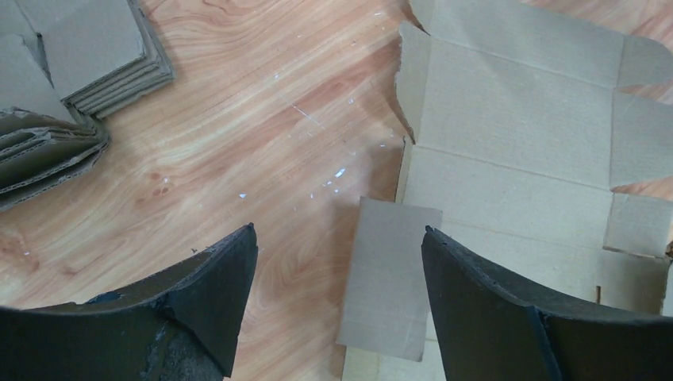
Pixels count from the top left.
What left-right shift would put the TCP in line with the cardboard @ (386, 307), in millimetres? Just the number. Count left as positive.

-27

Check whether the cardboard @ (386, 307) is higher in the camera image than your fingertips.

no

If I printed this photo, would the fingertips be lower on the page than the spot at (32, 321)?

no

